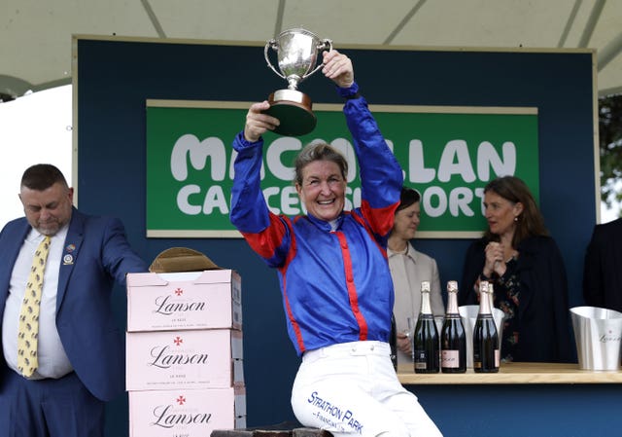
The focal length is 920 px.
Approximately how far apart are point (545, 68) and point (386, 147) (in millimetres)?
3057

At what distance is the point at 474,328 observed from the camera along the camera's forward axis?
3699mm

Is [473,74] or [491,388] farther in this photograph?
[473,74]

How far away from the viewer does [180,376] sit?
325 cm

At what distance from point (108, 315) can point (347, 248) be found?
1584 mm

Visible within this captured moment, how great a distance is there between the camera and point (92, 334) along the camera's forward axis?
4.05 meters

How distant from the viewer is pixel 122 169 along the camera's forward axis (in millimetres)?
5418

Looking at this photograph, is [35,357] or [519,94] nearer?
[35,357]

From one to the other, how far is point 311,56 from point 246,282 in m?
2.56

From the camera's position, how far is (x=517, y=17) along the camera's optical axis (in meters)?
5.69

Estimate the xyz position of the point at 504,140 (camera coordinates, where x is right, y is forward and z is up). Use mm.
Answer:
(1186, 5637, 476)

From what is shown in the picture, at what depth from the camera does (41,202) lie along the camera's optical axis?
419 centimetres

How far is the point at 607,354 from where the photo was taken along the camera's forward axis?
3684mm

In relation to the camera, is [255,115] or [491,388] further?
[491,388]

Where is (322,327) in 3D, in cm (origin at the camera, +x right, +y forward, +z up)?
(4, 295, -35)

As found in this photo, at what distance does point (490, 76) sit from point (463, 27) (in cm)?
35

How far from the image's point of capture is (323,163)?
124 inches

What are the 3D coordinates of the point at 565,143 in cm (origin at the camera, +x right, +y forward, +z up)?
(158, 575, 47)

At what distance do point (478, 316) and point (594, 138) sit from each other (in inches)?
100

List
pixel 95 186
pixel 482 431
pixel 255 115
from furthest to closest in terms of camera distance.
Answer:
pixel 95 186 > pixel 482 431 > pixel 255 115

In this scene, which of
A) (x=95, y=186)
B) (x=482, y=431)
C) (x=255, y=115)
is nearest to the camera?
(x=255, y=115)

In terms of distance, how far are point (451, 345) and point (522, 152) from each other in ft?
7.72

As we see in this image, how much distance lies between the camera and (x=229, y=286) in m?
3.29
